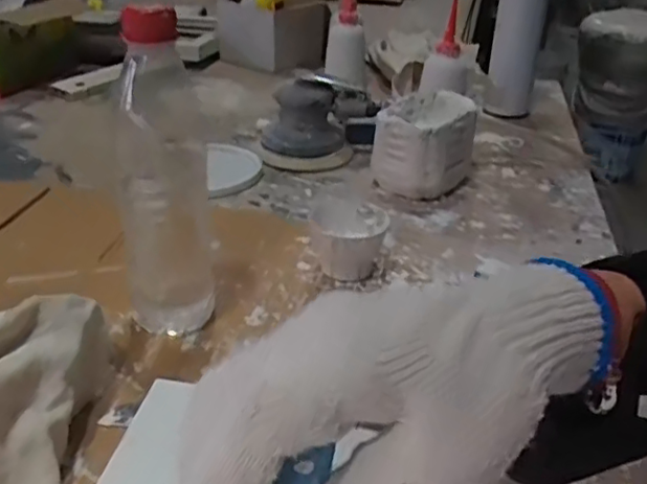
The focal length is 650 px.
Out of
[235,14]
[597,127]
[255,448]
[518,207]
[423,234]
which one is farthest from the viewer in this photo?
[597,127]

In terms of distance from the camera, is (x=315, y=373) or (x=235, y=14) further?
(x=235, y=14)

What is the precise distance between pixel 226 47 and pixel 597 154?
202.8 cm

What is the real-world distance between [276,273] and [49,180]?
292 millimetres

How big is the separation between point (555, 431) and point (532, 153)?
1.940 feet

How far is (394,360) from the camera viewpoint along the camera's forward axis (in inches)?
7.31

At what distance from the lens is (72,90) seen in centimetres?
89.6

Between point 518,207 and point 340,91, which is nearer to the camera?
point 518,207

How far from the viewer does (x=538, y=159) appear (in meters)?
0.778

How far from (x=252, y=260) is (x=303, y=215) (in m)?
0.093

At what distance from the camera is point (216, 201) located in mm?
656

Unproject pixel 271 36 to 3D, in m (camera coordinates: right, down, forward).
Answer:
(-0.083, -0.329, 1.032)

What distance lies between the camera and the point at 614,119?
257.1cm

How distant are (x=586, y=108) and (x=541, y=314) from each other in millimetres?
2613

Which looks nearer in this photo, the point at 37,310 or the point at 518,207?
the point at 37,310

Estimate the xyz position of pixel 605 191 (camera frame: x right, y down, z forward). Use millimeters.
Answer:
(1156, -207, 2696)

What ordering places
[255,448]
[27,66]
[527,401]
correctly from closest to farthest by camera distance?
[255,448], [527,401], [27,66]

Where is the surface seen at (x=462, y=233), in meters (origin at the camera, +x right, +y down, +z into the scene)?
(0.130, -0.008, 0.616)

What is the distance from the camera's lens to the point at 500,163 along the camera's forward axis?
2.519 feet

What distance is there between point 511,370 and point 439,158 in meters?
0.469

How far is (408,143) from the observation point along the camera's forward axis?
63.9cm

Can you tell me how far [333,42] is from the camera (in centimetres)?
98.8

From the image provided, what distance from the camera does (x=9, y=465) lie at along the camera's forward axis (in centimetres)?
32.6
